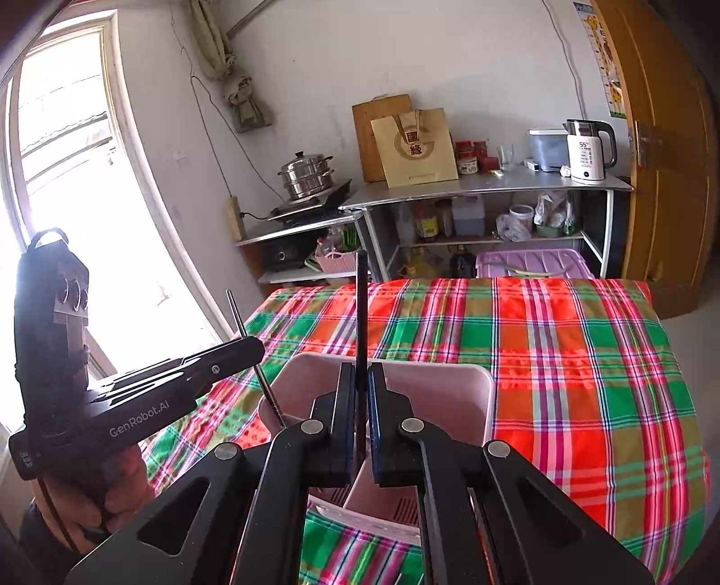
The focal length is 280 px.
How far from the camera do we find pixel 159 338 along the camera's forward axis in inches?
94.45

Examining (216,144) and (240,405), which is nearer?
(240,405)

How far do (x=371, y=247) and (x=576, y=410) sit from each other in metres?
1.033

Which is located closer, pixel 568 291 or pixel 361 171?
pixel 568 291

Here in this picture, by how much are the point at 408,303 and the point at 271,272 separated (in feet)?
4.009

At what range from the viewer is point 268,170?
1.510 meters

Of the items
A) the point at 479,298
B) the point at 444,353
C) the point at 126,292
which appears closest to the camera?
the point at 444,353

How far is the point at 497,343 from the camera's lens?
1.079 ft

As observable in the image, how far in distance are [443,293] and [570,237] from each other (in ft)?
3.607

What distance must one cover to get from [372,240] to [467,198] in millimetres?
513

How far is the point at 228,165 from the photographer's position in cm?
125.3

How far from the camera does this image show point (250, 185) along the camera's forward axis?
1412mm

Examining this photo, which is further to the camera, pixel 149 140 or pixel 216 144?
pixel 216 144

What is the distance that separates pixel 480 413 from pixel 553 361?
7.86 inches

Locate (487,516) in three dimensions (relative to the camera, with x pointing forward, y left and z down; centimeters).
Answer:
(5.0, -3.4, 5.6)

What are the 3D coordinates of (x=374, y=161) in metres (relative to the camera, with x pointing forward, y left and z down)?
(1.299, -0.083, -0.726)

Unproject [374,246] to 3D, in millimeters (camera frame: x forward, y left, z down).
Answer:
(1167, -71, -238)

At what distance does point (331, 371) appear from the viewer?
8.18 inches

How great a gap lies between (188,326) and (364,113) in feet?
7.737

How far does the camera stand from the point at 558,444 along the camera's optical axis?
0.630ft

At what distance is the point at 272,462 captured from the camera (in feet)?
0.208

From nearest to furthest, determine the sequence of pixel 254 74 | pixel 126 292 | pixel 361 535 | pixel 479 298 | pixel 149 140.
1. pixel 361 535
2. pixel 479 298
3. pixel 149 140
4. pixel 254 74
5. pixel 126 292

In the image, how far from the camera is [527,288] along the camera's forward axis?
0.394 metres
